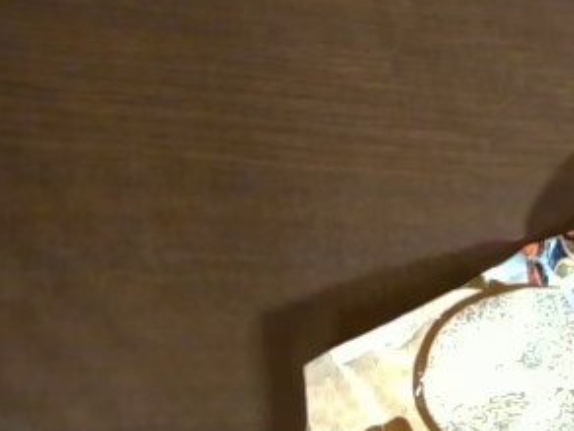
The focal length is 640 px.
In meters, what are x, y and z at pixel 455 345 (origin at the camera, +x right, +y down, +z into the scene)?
(0.084, 0.065, 0.308)

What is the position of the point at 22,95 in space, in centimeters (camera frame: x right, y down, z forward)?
(-12.3, -5.6, 32.6)

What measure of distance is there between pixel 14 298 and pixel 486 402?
9.32 inches

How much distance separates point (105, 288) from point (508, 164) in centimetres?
21.5

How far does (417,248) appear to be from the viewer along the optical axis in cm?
32.8

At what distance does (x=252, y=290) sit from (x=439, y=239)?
0.100 metres

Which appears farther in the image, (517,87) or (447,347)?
(517,87)

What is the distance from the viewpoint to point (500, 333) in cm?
31.1

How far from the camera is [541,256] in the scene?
0.318 metres

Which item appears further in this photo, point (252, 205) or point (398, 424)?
point (252, 205)

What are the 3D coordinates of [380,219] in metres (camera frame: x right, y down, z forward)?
(0.049, 0.002, 0.328)

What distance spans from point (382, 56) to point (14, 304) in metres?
0.218

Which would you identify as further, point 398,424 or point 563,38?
point 563,38

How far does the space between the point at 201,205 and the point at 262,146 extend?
4.2 cm

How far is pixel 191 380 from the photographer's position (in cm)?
32.3

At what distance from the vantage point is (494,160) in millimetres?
330

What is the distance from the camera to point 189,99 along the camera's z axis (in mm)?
328

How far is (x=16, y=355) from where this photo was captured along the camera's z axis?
0.322m

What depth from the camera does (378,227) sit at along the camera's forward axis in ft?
1.074

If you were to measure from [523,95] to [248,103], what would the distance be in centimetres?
14.4

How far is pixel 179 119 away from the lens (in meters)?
0.327
